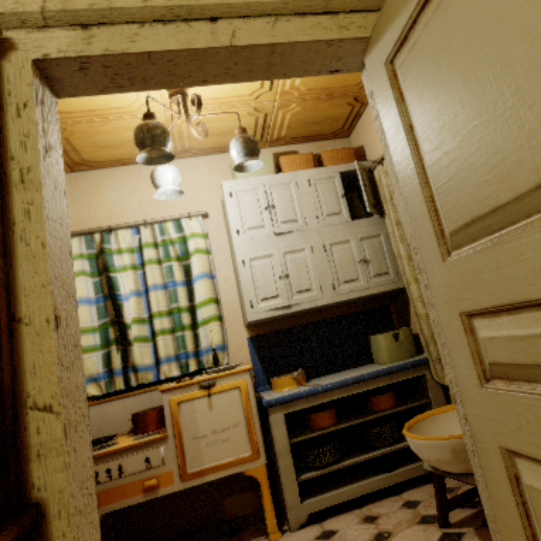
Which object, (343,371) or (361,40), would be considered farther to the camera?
(343,371)

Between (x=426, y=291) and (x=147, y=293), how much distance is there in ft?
8.97

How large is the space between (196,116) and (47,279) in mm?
1786

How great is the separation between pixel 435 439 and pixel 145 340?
2.37 metres

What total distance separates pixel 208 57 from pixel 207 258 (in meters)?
2.53

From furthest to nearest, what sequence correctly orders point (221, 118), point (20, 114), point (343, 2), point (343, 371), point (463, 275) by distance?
point (343, 371), point (221, 118), point (343, 2), point (20, 114), point (463, 275)

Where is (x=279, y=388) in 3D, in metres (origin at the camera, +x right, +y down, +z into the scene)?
(0.09, 0.86, 3.54)

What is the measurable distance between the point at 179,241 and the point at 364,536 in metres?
2.47

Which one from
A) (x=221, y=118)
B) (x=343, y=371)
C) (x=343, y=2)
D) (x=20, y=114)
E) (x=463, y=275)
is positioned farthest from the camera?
(x=343, y=371)

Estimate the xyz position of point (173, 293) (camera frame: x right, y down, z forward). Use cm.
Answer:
(-76, 17, 383)

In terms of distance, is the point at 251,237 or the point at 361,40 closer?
the point at 361,40

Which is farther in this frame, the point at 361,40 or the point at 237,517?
the point at 237,517

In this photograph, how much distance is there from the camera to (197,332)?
3787 millimetres

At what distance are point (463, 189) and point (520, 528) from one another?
917 millimetres

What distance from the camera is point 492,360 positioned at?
1.18m

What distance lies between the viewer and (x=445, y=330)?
1404mm

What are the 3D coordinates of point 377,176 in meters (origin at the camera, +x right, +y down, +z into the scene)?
(0.87, -0.77, 3.54)

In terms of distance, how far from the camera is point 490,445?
4.22 ft

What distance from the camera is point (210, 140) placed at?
387 cm

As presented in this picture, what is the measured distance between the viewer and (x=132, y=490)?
3.08 metres

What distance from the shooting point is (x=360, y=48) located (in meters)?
1.55

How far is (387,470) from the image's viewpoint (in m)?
3.27

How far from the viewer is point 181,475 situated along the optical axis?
310cm
